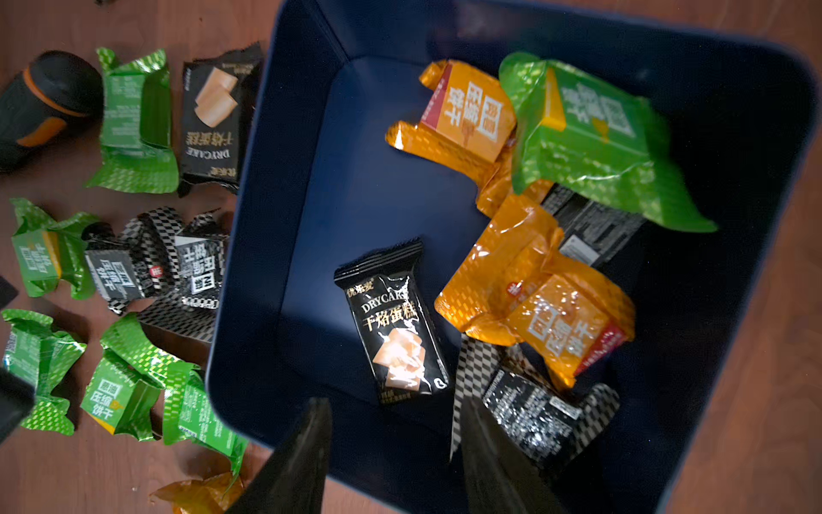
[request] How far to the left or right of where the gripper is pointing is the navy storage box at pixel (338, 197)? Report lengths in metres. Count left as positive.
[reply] 0.038
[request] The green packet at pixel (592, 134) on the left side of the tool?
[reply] no
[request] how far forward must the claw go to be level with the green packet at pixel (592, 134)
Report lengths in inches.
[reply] 2.0
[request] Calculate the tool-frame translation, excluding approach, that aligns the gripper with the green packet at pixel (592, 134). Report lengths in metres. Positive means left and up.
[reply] (-0.070, 0.077)
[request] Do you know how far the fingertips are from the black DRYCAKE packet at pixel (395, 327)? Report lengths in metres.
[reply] 0.065
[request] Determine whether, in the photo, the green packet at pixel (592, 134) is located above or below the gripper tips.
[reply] above
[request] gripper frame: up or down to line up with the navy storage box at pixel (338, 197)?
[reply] up
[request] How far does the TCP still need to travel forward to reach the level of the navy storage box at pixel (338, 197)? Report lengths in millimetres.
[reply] 104
